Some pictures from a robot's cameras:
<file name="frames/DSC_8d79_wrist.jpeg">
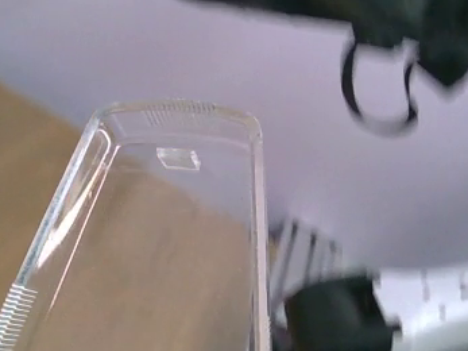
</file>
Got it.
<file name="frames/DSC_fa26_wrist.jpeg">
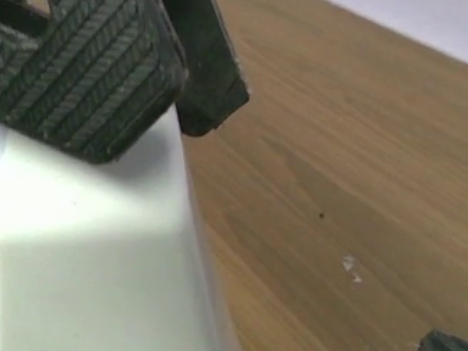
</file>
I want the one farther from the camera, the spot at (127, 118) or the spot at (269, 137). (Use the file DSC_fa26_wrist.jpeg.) The spot at (269, 137).
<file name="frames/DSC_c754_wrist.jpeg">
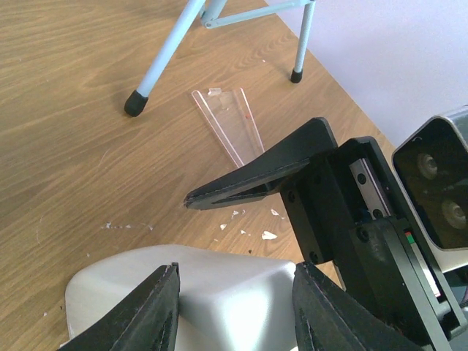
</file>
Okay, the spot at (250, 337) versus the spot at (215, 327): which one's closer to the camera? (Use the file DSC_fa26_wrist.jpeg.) The spot at (215, 327).
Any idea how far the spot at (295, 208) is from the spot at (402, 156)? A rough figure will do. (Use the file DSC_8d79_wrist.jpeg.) 16 centimetres.
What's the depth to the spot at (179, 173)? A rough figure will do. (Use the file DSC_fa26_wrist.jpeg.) 7 centimetres.
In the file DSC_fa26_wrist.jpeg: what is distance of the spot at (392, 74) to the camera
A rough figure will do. 50 centimetres.
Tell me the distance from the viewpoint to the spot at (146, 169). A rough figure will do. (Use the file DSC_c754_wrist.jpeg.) 30 centimetres.
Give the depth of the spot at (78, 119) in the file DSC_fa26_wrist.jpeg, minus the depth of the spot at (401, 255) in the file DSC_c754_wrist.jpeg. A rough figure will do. -6 centimetres.
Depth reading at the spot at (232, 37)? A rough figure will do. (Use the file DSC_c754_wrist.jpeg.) 48 centimetres.
